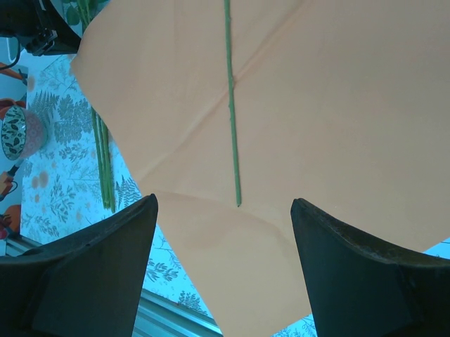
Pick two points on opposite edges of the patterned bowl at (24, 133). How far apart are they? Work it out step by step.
True size ≈ 10.3 cm
Edges: (24, 109), (24, 157)
Apparent size = 157 − 109 = 48 px
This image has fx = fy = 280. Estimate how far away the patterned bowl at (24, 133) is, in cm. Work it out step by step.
Distance from the camera = focal length × true size / apparent size = 280 × 10.3 / 48 = 60.1 cm
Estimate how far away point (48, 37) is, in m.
0.443
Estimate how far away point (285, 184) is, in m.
0.329
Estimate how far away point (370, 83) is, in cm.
28.4
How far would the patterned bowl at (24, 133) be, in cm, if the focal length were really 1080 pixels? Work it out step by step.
Distance from the camera = focal length × true size / apparent size = 1080 × 10.3 / 48 = 231.8 cm
